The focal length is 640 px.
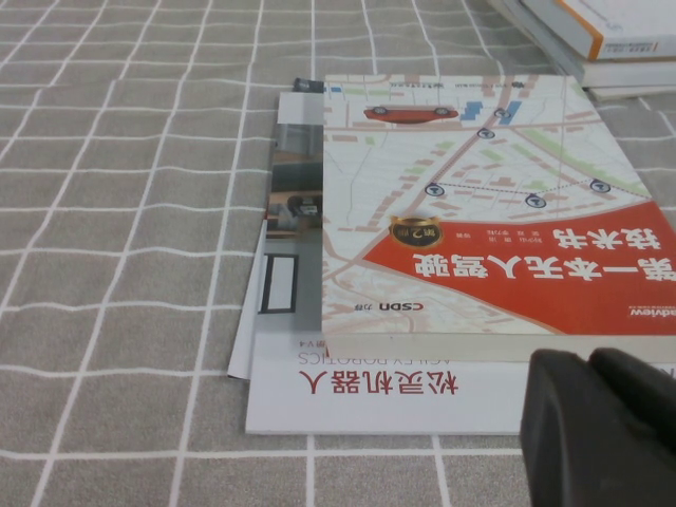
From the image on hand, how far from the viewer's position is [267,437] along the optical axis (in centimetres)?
25.8

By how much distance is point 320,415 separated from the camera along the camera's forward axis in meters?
0.260

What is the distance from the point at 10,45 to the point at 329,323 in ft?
1.502

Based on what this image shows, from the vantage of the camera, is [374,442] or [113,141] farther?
[113,141]

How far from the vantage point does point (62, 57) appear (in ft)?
1.769

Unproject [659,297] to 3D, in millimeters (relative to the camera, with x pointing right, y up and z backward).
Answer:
(137, -16, -279)

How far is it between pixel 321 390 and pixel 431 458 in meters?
0.052

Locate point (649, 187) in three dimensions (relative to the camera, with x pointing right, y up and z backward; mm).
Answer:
(183, 43, -384)

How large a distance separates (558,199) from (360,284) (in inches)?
4.85

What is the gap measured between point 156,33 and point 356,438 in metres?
0.451

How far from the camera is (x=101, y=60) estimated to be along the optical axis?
21.05 inches

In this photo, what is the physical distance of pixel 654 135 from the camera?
42.7 cm

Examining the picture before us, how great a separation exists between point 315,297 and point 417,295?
0.175ft

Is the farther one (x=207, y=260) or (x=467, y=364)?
(x=207, y=260)

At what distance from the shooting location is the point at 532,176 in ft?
1.160

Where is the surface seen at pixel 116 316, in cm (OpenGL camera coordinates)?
(-10.9, -2.7, -31.4)

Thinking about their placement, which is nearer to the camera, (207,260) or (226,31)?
(207,260)

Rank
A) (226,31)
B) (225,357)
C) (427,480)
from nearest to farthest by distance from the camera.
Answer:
(427,480), (225,357), (226,31)

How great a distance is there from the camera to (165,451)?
25.5cm

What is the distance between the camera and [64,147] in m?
0.432

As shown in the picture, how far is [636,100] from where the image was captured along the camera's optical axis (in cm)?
46.2

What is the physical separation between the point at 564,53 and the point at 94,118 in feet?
1.146

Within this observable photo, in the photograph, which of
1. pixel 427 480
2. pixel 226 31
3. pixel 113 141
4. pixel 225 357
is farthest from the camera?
pixel 226 31
